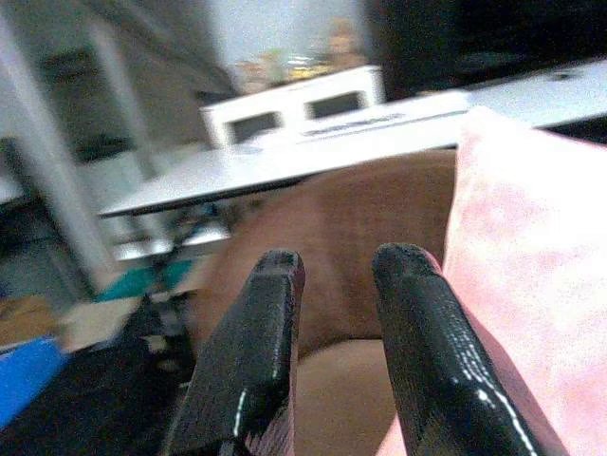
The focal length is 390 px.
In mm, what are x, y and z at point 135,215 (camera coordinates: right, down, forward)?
(-457, -37, 1032)

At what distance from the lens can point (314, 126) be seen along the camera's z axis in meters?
1.241

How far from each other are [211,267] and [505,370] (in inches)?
30.86

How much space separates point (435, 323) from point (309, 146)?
1107 mm

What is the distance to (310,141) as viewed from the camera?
47.55 inches

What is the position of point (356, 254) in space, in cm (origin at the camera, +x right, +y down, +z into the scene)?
(10.5, 5.2, 79.7)

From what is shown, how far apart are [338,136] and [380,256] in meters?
1.125

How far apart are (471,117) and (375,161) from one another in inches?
21.22

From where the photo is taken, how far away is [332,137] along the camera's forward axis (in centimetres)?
118.8

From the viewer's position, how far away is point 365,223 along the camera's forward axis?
79.3 cm

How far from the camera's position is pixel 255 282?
7.9 centimetres

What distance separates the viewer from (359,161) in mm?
893

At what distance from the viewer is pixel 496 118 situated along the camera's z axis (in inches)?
11.65

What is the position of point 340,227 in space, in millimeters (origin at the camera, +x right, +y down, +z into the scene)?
(75, -2, 811)

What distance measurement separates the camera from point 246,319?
6.8 centimetres

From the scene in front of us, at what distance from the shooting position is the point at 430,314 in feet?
0.218

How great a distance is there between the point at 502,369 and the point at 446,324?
1.0cm

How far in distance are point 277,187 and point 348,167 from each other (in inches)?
7.38
